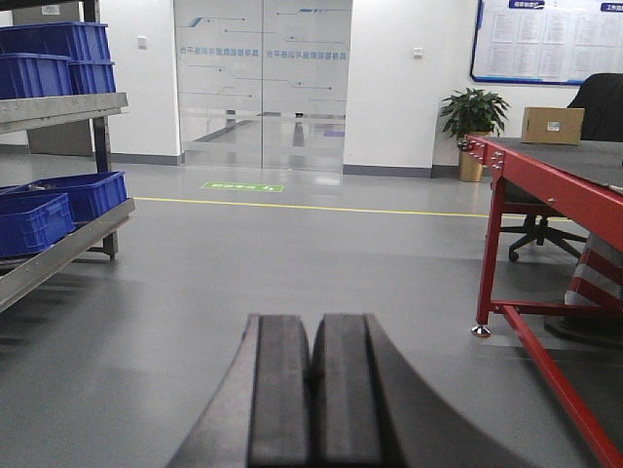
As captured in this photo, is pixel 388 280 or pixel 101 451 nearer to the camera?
pixel 101 451

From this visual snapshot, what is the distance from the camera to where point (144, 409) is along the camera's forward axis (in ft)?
4.948

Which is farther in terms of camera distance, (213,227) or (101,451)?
(213,227)

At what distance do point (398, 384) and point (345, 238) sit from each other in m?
3.067

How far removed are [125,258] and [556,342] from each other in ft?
7.172

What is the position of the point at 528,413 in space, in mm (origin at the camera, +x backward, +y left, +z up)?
(-1560, -702, -631)

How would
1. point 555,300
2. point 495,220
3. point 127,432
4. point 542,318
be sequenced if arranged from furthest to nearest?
1. point 555,300
2. point 542,318
3. point 495,220
4. point 127,432

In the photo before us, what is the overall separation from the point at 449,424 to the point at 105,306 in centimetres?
230.1

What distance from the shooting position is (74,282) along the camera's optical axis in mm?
2383

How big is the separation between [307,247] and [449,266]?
0.848 metres

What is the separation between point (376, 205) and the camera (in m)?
4.010

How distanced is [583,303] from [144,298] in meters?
1.927

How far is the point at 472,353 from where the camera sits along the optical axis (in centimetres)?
188.6

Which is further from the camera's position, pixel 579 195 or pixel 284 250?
pixel 284 250

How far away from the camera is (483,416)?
5.045 feet

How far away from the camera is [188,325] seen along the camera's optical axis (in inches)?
79.36

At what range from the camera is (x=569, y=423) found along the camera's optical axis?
1.516 meters

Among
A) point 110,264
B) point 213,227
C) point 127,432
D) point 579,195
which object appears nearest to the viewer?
point 579,195

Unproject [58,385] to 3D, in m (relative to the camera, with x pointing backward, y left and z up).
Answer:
(-1.612, 0.840, -0.558)

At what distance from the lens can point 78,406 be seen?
1517mm

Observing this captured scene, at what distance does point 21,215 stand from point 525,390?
190.5cm

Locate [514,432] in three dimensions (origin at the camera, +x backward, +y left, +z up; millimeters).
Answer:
(-1476, -623, -653)

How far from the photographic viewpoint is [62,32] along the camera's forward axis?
6.572 ft
